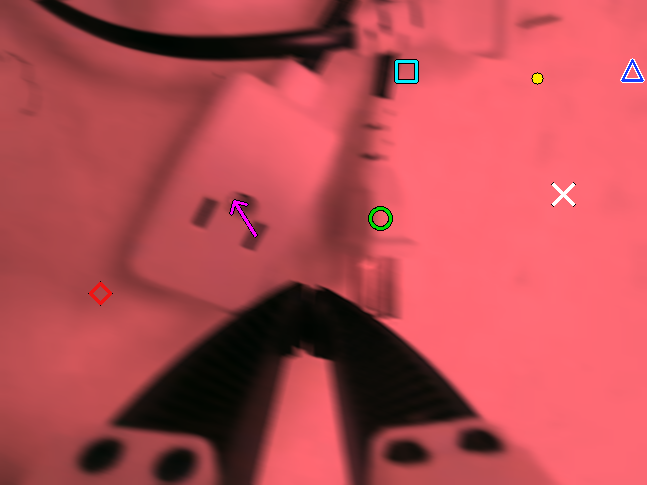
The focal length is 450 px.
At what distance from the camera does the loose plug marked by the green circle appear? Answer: 11.6 cm
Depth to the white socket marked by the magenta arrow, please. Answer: 10.2 cm
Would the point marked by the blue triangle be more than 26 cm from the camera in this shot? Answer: no
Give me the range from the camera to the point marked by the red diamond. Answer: 12.4 cm
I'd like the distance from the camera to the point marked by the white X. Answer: 13.2 cm
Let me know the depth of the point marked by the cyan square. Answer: 12.0 cm
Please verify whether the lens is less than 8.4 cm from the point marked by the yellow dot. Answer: no
